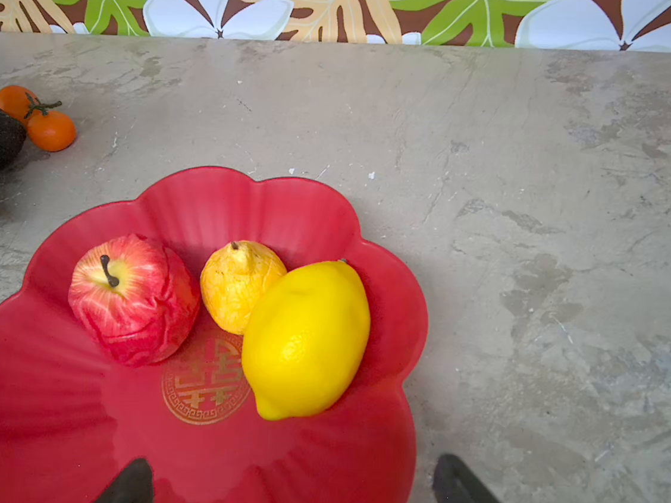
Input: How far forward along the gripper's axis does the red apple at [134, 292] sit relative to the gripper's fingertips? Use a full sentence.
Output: The forward distance from the fingertips along the approach axis to the red apple at [134, 292] is 125 millimeters.
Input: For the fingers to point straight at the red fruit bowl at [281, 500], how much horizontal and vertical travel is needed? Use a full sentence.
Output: Centering the claw on the red fruit bowl at [281, 500] means moving it 3 millimeters left and 102 millimeters down.
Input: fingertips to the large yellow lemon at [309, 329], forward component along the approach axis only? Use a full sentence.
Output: In the gripper's forward direction, the gap from the tips to the large yellow lemon at [309, 329] measures 97 millimeters.
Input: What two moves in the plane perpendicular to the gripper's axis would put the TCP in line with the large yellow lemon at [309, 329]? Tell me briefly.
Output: It's 11 millimeters right and 32 millimeters down.
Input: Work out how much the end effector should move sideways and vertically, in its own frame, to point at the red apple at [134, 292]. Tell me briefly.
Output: Move 82 millimeters left and 29 millimeters down.
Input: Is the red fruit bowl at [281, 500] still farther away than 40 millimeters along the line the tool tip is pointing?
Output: Yes.
